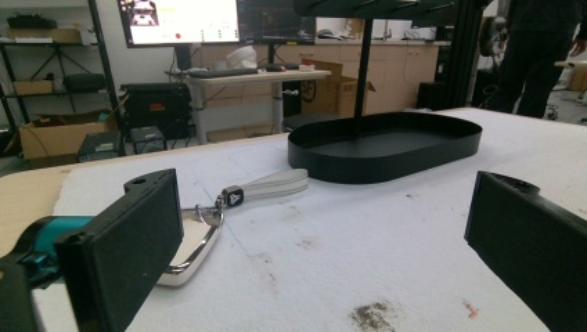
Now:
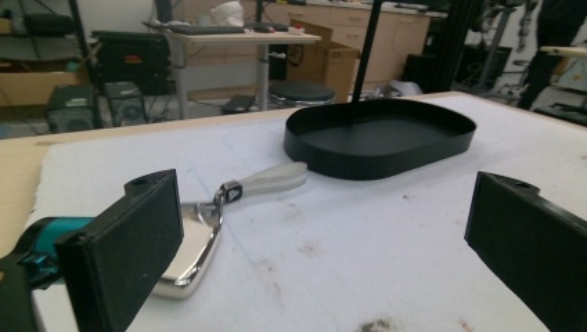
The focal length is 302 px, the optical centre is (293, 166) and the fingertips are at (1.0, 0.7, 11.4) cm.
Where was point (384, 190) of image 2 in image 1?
[387, 191]
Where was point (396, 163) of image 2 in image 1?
[400, 167]
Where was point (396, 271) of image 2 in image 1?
[396, 260]
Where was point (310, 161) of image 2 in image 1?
[312, 168]
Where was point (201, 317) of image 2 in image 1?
[195, 303]
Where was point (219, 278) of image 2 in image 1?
[215, 270]
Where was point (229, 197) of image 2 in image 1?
[230, 201]
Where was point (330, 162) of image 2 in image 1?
[331, 168]
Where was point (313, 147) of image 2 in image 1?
[314, 154]
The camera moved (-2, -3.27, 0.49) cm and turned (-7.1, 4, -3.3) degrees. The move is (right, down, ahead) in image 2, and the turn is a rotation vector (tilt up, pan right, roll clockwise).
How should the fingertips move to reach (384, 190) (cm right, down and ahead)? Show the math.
Same point in image 1: (387, 191)
Lens distortion: small
Without the rotation = (387, 191) rotated by (7.1, -4, 3.3) degrees = (364, 158)
Disparity in y = 158 − 190 = -32 px
Pixels from centre = 158 − 166 = -8 px
Depth = (focal length × move down − pixels from centre × move ahead) ÷ disparity = (302 × (-3.27) − (-8) × 0.49) ÷ (-32) = (-987.54 − (-3.92)) ÷ (-32) = -983.62 ÷ (-32) = 30.7 cm
Right of the camera = (x − centre x) × depth ÷ focal length = (384 − 293) × 30.7 ÷ 302 = 9.3 cm
Down from the camera = (y − centre y) × depth ÷ focal length = (190 − 166) × 30.7 ÷ 302 = 2.4 cm
From the fingertips = (right, down, depth) − fingertips = (9.3, 2.4, 30.7) − (1.0, 0.7, 11.4) = (8.3, 1.7, 19.3) cm
Between the fingers? no
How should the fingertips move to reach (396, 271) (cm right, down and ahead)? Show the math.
Same point in image 1: (396, 260)
Lens distortion: small
Without the rotation = (396, 260) rotated by (7.1, -4, 3.3) degrees = (366, 224)
Disparity in y = 224 − 271 = -47 px
Pixels from centre = 224 − 166 = 58 px
Depth = (focal length × move down − pixels from centre × move ahead) ÷ disparity = (302 × (-3.27) − 58 × 0.49) ÷ (-47) = (-987.54 − 28.42) ÷ (-47) = -1015.96 ÷ (-47) = 21.6 cm
Right of the camera ≈ 7.5 cm
Down from the camera ≈ 7.7 cm
From the fingertips = (right, down, depth) − fingertips = (7.5, 7.7, 21.6) − (1.0, 0.7, 11.4) = (6.5, 7.0, 10.2) cm
Between the fingers? no
